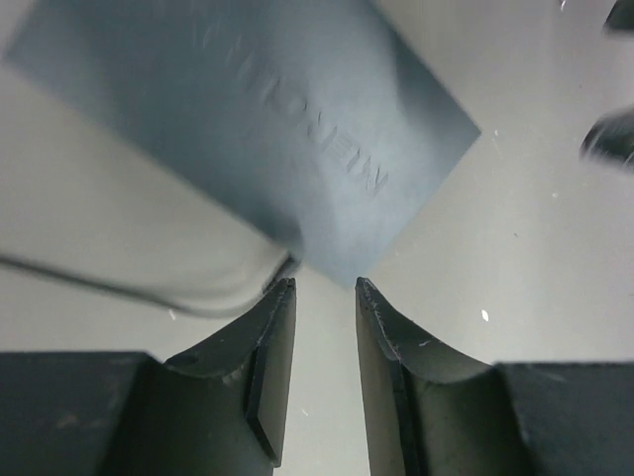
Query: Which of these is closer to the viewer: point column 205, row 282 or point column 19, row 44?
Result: Point column 19, row 44
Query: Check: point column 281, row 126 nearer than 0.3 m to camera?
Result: Yes
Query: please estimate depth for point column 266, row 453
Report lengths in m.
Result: 0.083 m
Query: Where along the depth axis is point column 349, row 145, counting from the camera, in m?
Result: 0.163 m
